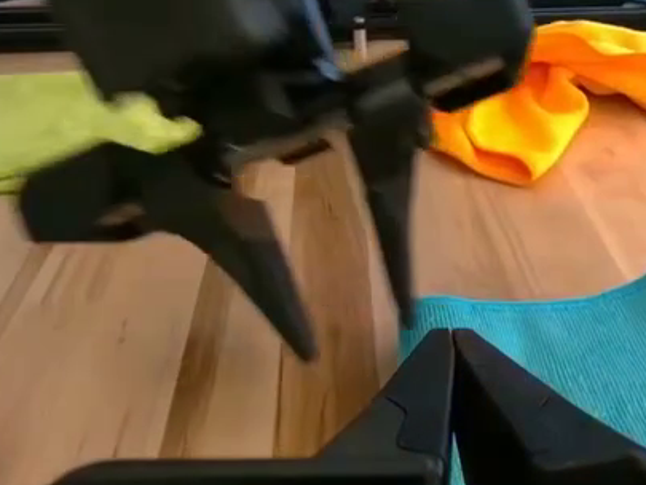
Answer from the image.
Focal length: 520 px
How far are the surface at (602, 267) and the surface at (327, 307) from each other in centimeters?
My estimate is 14.9 cm.
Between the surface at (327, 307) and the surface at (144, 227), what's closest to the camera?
It's the surface at (144, 227).
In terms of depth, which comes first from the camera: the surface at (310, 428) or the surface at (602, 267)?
That's the surface at (310, 428).
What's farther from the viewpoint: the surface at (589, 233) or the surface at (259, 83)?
The more distant is the surface at (589, 233).
